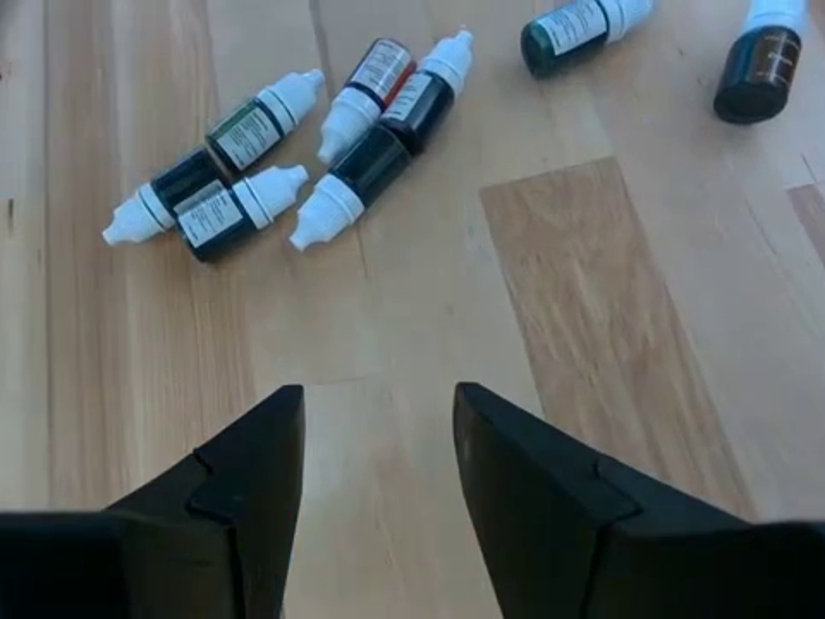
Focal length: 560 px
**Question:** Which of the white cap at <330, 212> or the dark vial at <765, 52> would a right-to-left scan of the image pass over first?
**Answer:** The dark vial

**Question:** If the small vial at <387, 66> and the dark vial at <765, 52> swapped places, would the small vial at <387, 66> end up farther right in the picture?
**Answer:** Yes

